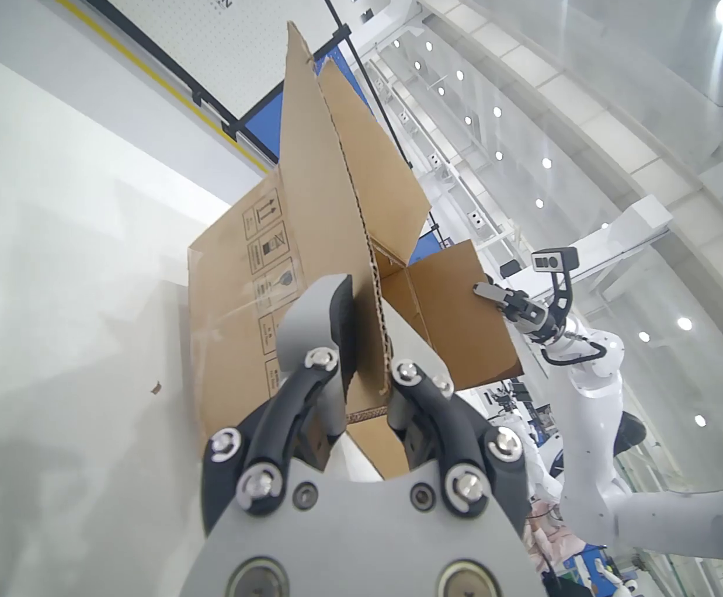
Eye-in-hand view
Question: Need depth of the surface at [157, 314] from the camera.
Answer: Estimated at 0.30 m.

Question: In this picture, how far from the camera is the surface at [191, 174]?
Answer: Maybe 1.54 m.

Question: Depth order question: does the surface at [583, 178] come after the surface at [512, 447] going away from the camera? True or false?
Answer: true

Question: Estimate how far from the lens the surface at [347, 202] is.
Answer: The surface at [347, 202] sits about 0.14 m away.

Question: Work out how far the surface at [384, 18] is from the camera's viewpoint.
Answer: 6.34 m from the camera.

